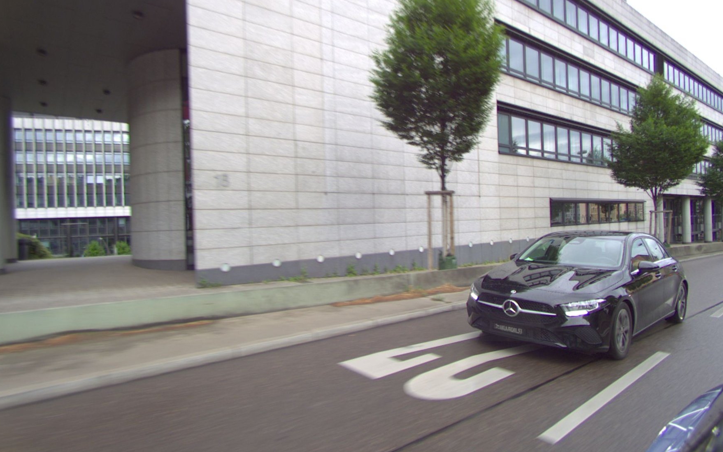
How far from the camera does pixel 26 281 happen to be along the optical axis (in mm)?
11269

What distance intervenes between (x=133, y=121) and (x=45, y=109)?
9707mm

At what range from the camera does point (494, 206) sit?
18309 mm

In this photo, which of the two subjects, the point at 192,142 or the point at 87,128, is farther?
the point at 87,128

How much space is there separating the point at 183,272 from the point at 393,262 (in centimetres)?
709

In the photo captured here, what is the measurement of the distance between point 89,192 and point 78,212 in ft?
12.7

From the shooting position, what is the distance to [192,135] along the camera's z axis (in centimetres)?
1033

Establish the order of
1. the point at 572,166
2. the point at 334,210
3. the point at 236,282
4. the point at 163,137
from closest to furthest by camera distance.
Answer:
the point at 236,282
the point at 334,210
the point at 163,137
the point at 572,166

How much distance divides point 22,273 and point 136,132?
575cm

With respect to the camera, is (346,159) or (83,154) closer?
(346,159)

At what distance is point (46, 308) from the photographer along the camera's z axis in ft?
25.7

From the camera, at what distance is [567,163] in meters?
22.5

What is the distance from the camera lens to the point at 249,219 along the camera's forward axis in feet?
36.9

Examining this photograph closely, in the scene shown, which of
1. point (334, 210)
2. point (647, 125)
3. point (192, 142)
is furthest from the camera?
point (647, 125)

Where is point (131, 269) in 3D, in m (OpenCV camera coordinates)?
(-7.94, 1.45, 13.94)

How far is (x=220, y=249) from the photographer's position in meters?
10.7

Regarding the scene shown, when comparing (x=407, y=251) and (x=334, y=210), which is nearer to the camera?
(x=334, y=210)

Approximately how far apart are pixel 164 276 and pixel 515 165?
15.6 metres

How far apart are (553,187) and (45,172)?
8130 centimetres

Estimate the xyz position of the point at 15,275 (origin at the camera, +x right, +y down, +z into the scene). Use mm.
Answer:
(-10821, 1481, 12601)

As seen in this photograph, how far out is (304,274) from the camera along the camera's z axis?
1216 cm

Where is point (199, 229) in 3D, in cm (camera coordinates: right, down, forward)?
(-414, 8, 1040)

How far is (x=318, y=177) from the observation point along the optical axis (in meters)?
12.6
